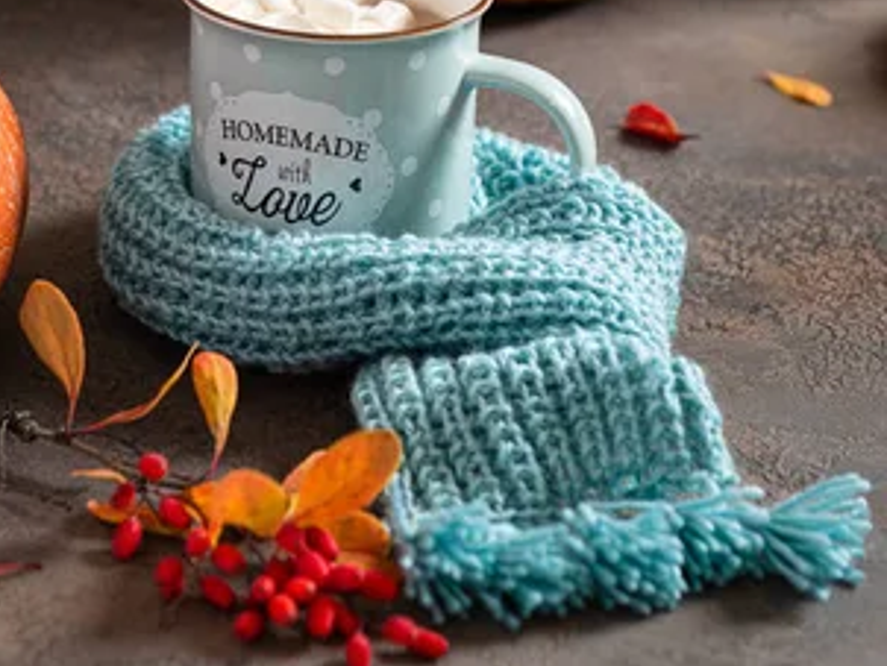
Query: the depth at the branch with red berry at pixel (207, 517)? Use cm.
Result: Its depth is about 79.3 centimetres.
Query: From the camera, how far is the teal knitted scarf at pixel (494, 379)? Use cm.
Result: Roughly 83.0 centimetres.
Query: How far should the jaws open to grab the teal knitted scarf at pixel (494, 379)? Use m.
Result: Looks like 0.112 metres.
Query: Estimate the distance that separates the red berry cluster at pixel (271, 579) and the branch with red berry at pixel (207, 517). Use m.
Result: Best guess: 0.026 metres.
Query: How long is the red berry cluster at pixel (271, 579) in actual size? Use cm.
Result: Approximately 8.7 centimetres.
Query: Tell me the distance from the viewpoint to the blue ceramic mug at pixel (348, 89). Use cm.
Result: Approximately 88.3 centimetres.
